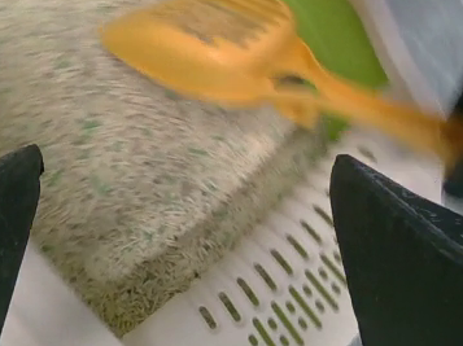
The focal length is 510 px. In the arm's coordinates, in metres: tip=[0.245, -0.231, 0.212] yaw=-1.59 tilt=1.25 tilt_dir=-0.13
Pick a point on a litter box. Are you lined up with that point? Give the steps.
Litter box: at (256, 333)
Spot straight below the gripper: (103, 226)
Error right in the image ≈ 0.070 m
Error up in the image ≈ -0.055 m
Image right, in the arm's axes = (cos(yaw), sin(yaw)) = (cos(-1.59), sin(-1.59)) = (-0.019, -1.000)
Image up, in the arm's axes = (-sin(yaw), cos(yaw)) = (1.000, -0.019)
Move = error right × image right + error up × image up = 0.070 × (-0.019, -1.000) + (-0.055) × (1.000, -0.019) = (-0.056, -0.069) m
Goal = tip + move = (0.245, -0.231) + (-0.056, -0.069) = (0.189, -0.300) m
Distance to move = √((-0.056)² + (-0.069)²) = 0.089 m
Lined up (within 0.02 m)? 0.089 ≥ 0.02, so no
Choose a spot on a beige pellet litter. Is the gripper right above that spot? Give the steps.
Beige pellet litter: at (158, 178)
Spot straight below the gripper: (103, 226)
Error right in the image ≈ 0.032 m
Error up in the image ≈ 0.033 m
Image right, in the arm's axes = (cos(yaw), sin(yaw)) = (cos(-1.59), sin(-1.59)) = (-0.019, -1.000)
Image up, in the arm's axes = (-sin(yaw), cos(yaw)) = (1.000, -0.019)
Move = error right × image right + error up × image up = 0.032 × (-0.019, -1.000) + 0.033 × (1.000, -0.019) = (0.032, -0.033) m
Goal = tip + move = (0.245, -0.231) + (0.032, -0.033) = (0.277, -0.264) m
Distance to move = √(0.032² + (-0.033)²) = 0.046 m
Lined up (within 0.02 m)? 0.046 ≥ 0.02, so no
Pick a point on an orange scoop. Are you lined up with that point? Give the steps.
Orange scoop: at (222, 44)
Spot straight below the gripper: (103, 226)
Error right in the image ≈ 0.043 m
Error up in the image ≈ 0.087 m
Image right, in the arm's axes = (cos(yaw), sin(yaw)) = (cos(-1.59), sin(-1.59)) = (-0.019, -1.000)
Image up, in the arm's axes = (-sin(yaw), cos(yaw)) = (1.000, -0.019)
Move = error right × image right + error up × image up = 0.043 × (-0.019, -1.000) + 0.087 × (1.000, -0.019) = (0.086, -0.045) m
Goal = tip + move = (0.245, -0.231) + (0.086, -0.045) = (0.331, -0.276) m
Distance to move = √(0.086² + (-0.045)²) = 0.097 m
Lined up (within 0.02 m)? 0.097 ≥ 0.02, so no
